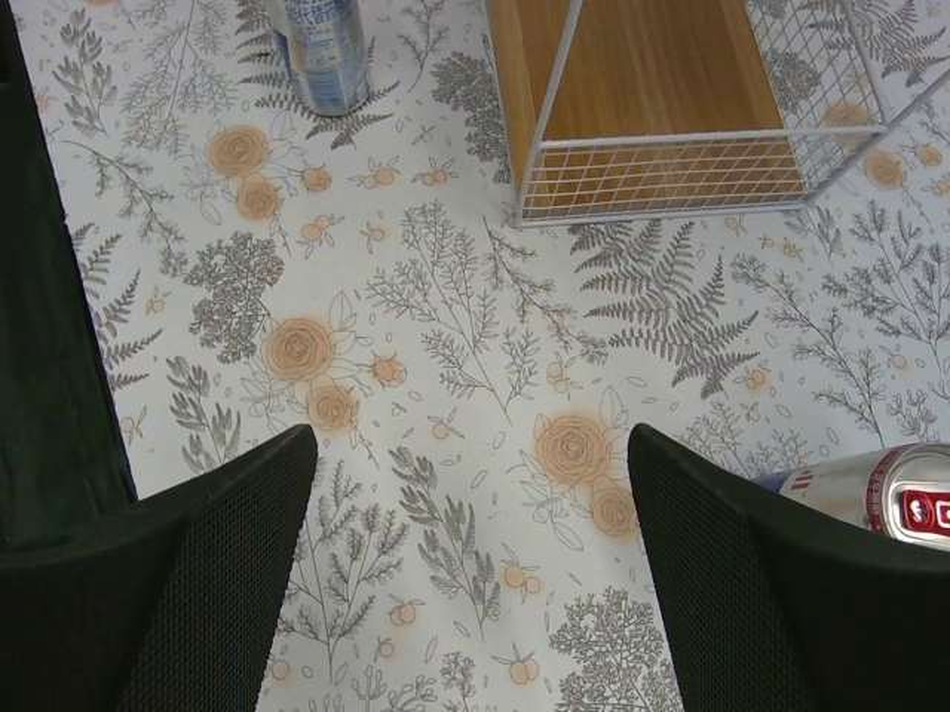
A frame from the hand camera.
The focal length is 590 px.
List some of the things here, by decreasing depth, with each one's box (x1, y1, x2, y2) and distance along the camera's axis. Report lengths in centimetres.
- white wire basket: [487, 0, 937, 225], 42.1 cm
- blue and white can: [264, 0, 370, 116], 33.3 cm
- dark green cloth: [0, 0, 135, 550], 32.0 cm
- white soda can: [756, 444, 950, 550], 20.5 cm

